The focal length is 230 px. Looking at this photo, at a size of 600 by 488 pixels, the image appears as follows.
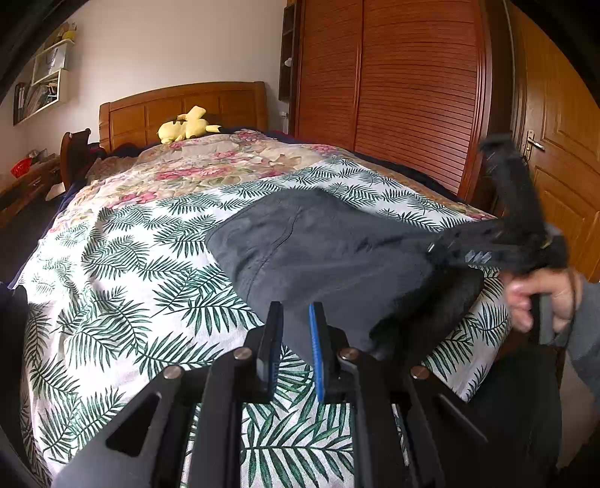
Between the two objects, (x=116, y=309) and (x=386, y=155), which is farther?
(x=386, y=155)

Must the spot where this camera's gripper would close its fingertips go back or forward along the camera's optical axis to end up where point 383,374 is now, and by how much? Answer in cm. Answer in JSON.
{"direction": "back", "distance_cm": 6.3}

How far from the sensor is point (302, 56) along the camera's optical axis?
129.6 cm

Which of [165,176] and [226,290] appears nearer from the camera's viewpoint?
[226,290]

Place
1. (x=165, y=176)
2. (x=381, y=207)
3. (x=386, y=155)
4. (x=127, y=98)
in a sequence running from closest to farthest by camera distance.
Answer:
(x=381, y=207), (x=165, y=176), (x=386, y=155), (x=127, y=98)

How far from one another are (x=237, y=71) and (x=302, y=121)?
816 millimetres

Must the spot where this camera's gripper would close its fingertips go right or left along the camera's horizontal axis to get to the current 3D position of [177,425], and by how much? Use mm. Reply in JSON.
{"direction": "left", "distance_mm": 35}

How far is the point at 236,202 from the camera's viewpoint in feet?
1.973

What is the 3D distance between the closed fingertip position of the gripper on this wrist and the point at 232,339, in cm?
15.0

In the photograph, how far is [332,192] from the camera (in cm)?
66.2

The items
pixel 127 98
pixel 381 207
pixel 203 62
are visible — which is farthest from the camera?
pixel 203 62

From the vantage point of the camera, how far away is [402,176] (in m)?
0.736

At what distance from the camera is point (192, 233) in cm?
46.1

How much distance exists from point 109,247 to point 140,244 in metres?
0.090

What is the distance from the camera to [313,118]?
1.433m

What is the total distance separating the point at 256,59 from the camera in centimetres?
153.6

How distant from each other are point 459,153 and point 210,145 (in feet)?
4.583

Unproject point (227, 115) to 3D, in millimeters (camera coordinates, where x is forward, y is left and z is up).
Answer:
(1627, 581, 1115)

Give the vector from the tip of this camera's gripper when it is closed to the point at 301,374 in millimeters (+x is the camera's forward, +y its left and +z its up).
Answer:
(78, -4, -91)

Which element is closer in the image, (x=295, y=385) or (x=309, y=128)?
(x=295, y=385)

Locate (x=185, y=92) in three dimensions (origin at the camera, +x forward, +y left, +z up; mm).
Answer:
(1372, 898, 1262)

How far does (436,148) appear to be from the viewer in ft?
2.497

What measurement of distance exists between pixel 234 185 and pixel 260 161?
12.85 inches

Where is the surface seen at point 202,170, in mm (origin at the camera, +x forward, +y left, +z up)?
(929, 423, 354)

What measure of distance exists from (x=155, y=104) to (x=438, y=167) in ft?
6.384

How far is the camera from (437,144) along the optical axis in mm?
750

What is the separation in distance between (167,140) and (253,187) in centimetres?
114.5
